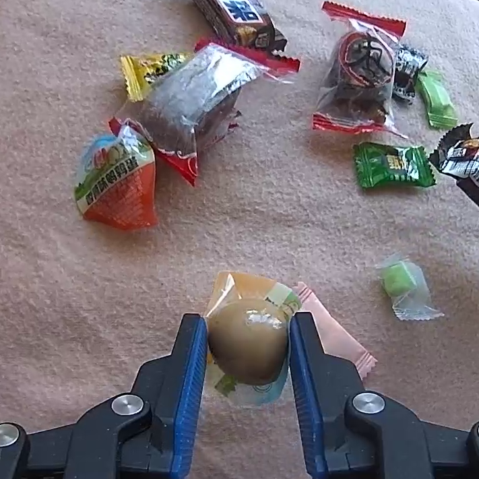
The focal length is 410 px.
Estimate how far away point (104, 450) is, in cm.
6.3
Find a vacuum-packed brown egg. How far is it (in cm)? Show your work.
Location: (249, 329)
Edge pixels: (247, 298), (247, 383)
Size in the image = 383 − 298 = 85 px
Actual size ≈ 2.6 cm
Distance from the camera = focal length × actual size ÷ size in the image = 410 × 2.6 ÷ 85 = 12.5 cm
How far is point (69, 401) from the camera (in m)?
0.132
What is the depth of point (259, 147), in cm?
19.2
